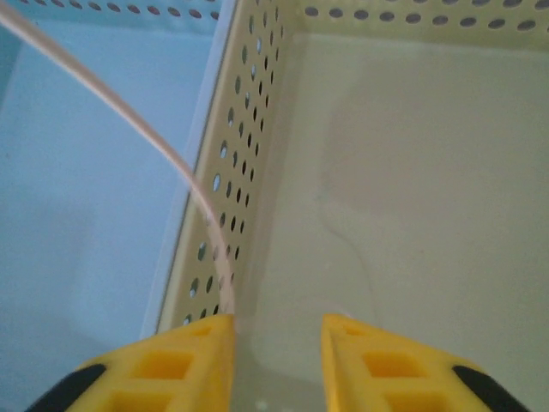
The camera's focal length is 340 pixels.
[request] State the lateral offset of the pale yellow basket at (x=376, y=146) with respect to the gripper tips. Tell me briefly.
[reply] It comes to 59 mm to the right.
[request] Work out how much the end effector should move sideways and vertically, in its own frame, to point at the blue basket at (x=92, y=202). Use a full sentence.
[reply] The gripper should go 125 mm to the left and 25 mm down.
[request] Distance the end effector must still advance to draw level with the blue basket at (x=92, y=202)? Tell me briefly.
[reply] About 133 mm, forward only.
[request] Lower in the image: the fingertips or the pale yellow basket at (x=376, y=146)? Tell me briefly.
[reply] The fingertips are lower in the image.
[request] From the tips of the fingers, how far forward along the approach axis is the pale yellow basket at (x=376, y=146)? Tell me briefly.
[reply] About 127 mm, forward only.
